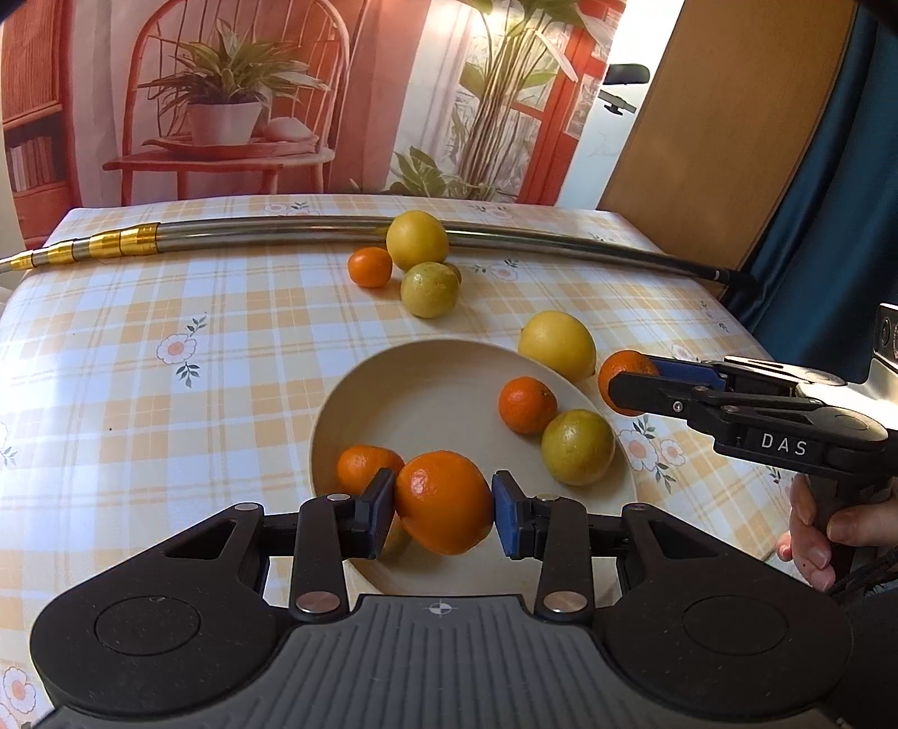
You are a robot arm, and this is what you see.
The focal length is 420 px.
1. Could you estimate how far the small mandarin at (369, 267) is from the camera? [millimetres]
339 mm
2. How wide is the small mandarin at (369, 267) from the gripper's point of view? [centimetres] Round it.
4 cm
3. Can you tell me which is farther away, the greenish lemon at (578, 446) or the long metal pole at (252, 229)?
The long metal pole
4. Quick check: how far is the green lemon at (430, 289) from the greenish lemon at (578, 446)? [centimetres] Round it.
17 cm
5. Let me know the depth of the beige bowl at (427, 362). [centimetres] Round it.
28 cm
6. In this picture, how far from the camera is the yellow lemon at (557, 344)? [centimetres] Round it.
30 cm
